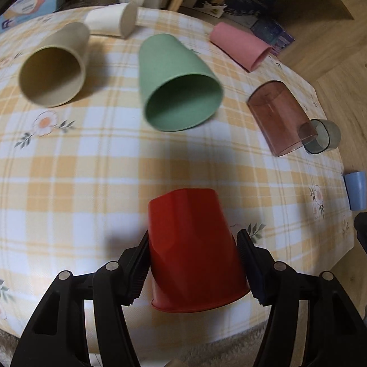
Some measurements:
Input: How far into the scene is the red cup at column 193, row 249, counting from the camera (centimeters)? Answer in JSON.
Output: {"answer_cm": 8.2}
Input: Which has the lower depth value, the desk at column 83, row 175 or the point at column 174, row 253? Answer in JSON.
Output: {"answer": "point at column 174, row 253"}
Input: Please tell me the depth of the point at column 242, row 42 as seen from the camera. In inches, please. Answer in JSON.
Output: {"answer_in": 8.5}
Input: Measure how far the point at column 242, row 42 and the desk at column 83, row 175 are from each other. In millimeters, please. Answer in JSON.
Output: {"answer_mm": 312}
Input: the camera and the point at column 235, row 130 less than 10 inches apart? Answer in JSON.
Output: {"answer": true}
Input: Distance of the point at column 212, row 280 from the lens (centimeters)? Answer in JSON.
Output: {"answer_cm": 7.4}
